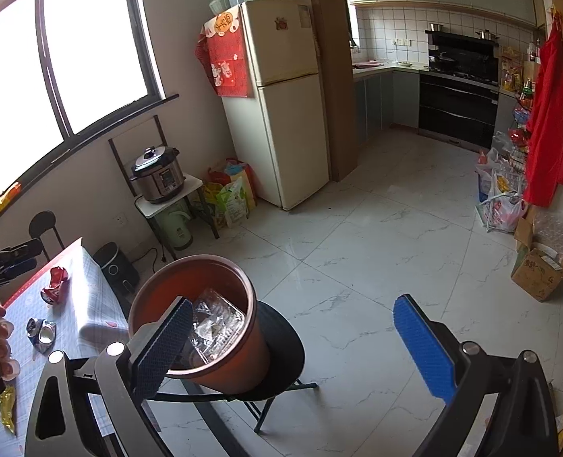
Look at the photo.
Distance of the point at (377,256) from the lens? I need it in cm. 128.4 cm.
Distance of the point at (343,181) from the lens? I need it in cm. 189.8 cm.
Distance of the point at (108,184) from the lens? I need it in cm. 129.2 cm.
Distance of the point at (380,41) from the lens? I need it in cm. 239.7 cm.
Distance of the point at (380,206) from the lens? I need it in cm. 159.7 cm.
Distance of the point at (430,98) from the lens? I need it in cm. 206.0 cm.
